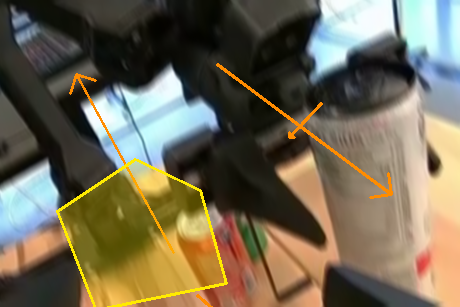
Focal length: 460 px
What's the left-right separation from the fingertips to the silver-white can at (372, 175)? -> My estimate is 9.4 cm to the right.
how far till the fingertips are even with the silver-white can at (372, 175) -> Roughly 13.0 cm.
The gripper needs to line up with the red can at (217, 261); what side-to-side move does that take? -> From here, 3.8 cm to the right.
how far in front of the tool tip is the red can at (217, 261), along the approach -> Approximately 33.7 cm.
